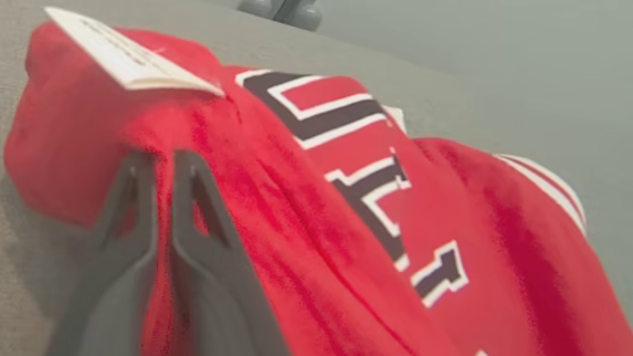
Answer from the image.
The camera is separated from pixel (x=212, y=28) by 31.0 centimeters.
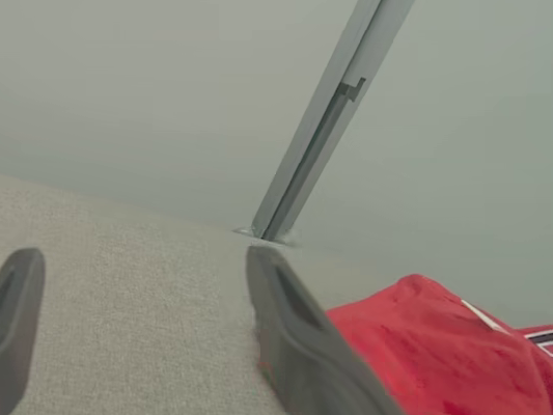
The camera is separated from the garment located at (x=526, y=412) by 28.4 centimeters.
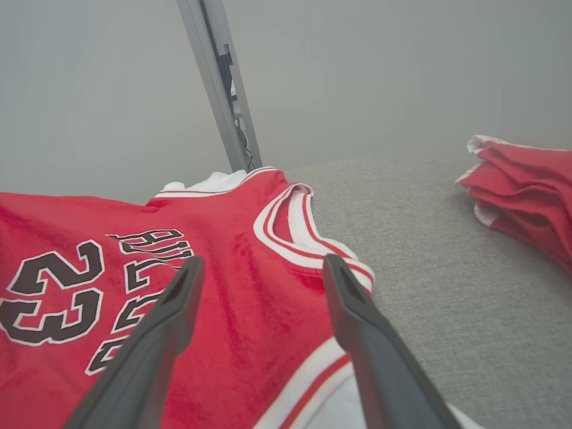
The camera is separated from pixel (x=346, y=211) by 26.6 centimeters.
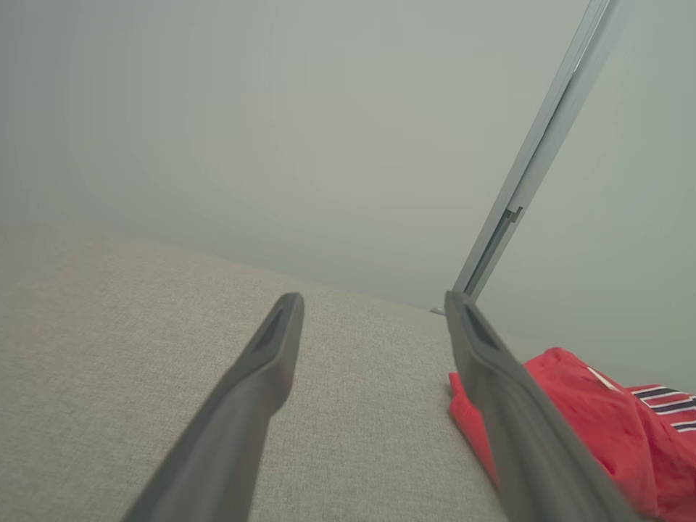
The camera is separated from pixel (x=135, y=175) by 66.1 centimeters.
